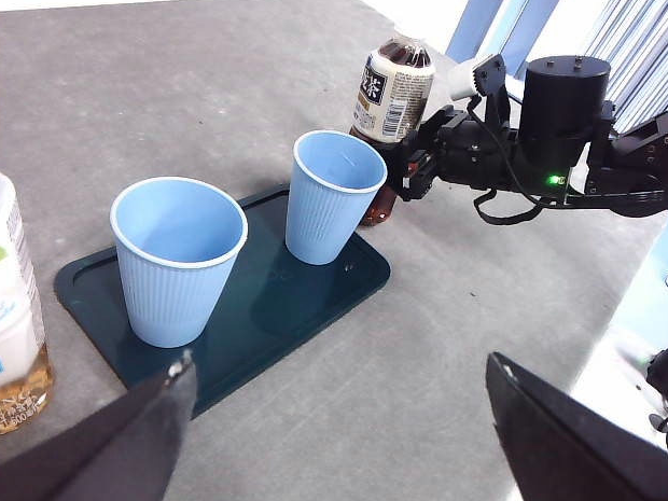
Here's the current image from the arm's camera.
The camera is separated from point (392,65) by 0.444 m.
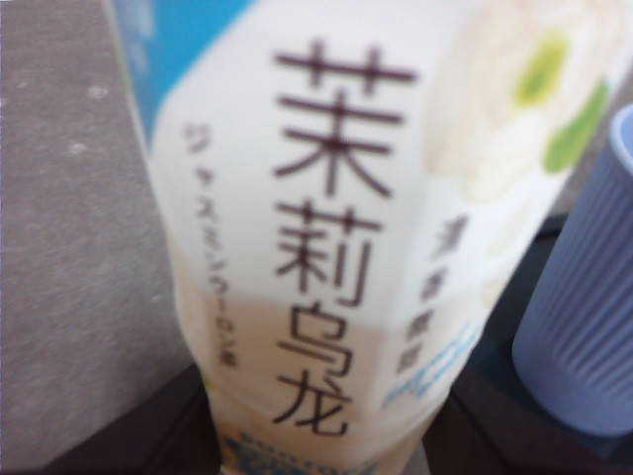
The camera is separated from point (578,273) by 0.149 m.
